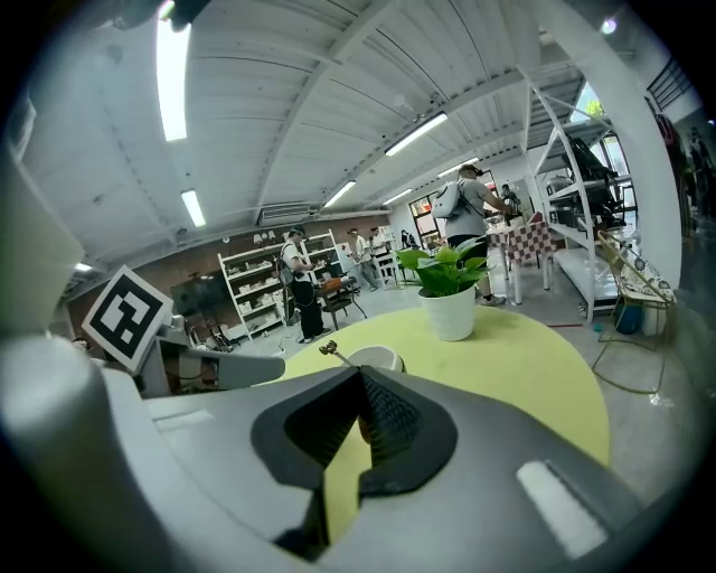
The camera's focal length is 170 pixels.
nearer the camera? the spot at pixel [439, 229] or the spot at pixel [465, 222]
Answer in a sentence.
Between the spot at pixel [439, 229] and the spot at pixel [465, 222], the one more in the foreground is the spot at pixel [465, 222].
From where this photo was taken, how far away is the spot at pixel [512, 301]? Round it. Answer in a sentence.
The depth of the spot at pixel [512, 301] is 1.4 m.
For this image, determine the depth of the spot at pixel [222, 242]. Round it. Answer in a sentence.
The spot at pixel [222, 242] is at a depth of 3.2 m.
